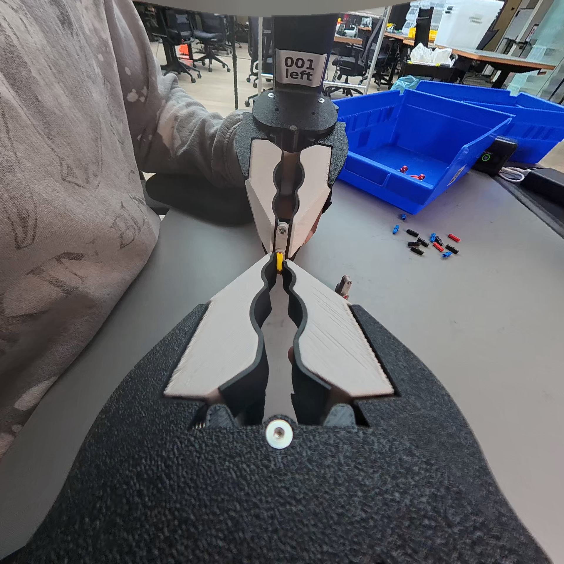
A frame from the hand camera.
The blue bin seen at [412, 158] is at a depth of 51.6cm.
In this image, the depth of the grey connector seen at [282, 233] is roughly 15.9cm.
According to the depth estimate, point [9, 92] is 13.3cm from the camera.
